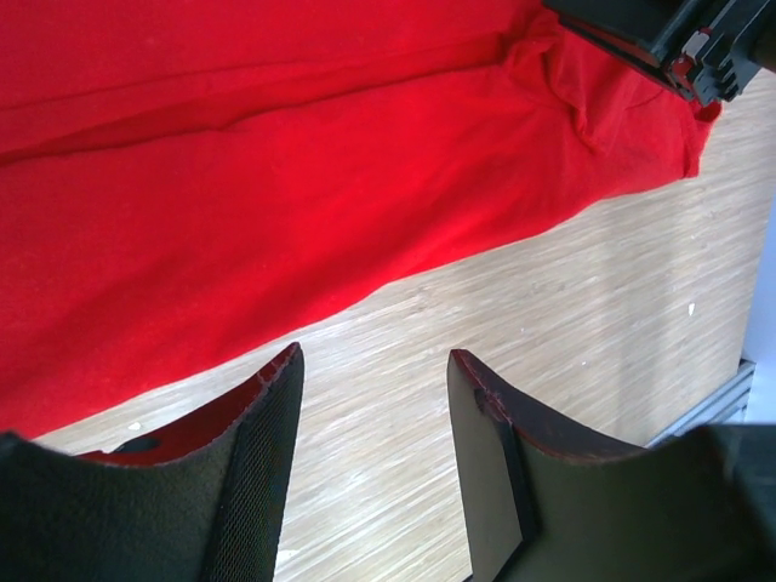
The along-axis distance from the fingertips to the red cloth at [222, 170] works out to 9.7 cm.
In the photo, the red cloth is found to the left of the gripper.
